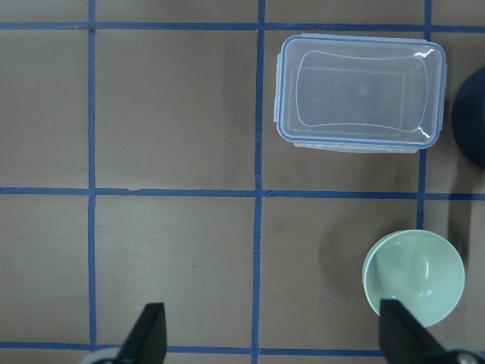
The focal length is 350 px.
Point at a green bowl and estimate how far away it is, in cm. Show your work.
Position in the image: (413, 267)
Edges: (364, 262), (463, 288)
Span in the image = sqrt((463 - 364)**2 + (288 - 262)**2) = 102 px
Actual span ~ 13.7 cm
Distance from the camera = focal length * actual span / span in the image = 350 * 13.7 / 102 = 47.0 cm
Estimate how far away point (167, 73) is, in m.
0.51
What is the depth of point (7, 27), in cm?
50.5
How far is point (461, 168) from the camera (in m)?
0.51
